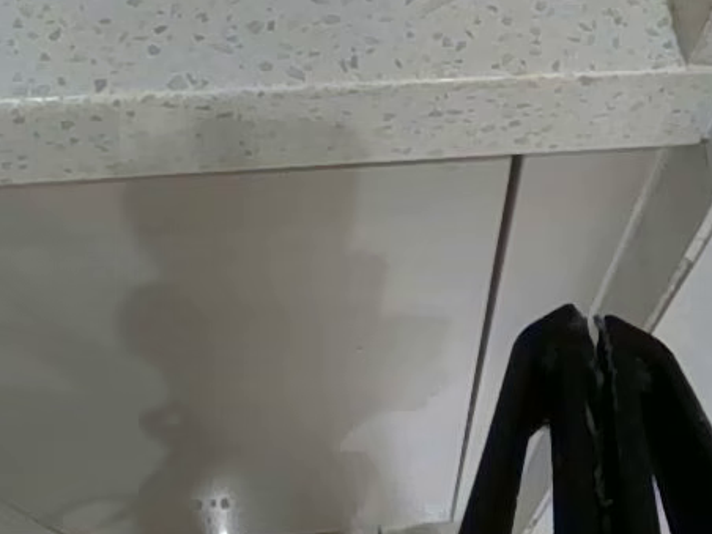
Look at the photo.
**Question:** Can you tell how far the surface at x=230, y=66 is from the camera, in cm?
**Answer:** 29.6 centimeters

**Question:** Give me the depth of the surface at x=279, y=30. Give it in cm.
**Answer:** 30.0 centimeters

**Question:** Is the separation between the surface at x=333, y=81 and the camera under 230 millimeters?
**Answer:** No

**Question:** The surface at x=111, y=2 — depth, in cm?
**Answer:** 30.7 centimeters

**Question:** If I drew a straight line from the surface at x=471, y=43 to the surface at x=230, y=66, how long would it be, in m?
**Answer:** 0.068 meters

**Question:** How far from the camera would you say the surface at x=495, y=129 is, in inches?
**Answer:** 12.4 inches

